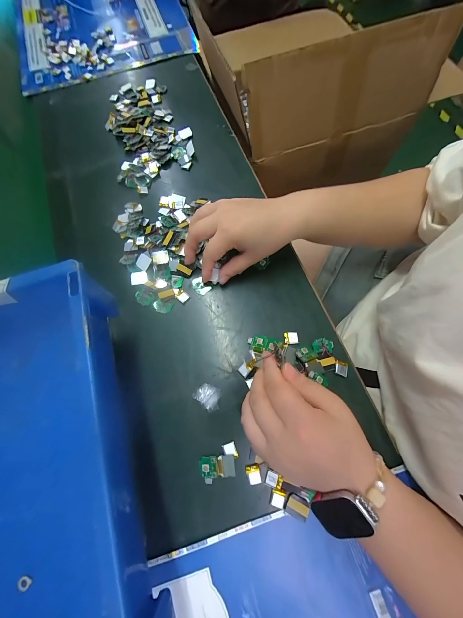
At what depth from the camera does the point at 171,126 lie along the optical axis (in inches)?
17.21

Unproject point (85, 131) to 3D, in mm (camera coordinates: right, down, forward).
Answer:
(-268, -326, 446)

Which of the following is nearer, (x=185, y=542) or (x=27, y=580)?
(x=27, y=580)

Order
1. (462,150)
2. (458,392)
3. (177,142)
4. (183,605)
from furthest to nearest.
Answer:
(177,142) → (462,150) → (183,605) → (458,392)

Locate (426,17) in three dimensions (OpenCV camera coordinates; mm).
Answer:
(298, -446, 373)

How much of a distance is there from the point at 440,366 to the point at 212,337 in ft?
0.74

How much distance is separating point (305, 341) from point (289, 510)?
0.18 meters

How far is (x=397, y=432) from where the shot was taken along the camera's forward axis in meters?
0.27

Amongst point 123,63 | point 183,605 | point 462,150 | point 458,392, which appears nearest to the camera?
point 458,392

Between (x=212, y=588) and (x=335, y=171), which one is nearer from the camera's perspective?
(x=212, y=588)

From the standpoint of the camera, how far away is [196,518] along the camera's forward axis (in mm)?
252

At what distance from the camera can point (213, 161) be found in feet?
1.37

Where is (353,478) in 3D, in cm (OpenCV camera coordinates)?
(9.5, 13.1, 18.9)

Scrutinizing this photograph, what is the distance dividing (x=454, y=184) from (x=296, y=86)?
306 millimetres

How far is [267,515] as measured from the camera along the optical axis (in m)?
0.25

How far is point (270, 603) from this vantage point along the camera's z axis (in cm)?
22.9

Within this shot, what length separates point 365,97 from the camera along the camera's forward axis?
44.0 centimetres

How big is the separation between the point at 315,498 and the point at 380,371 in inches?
7.03

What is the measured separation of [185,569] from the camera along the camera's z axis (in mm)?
237

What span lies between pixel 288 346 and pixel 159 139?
0.41 metres

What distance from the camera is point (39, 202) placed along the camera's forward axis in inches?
18.86

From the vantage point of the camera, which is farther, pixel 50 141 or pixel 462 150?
pixel 50 141

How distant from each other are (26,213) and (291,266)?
1.698ft
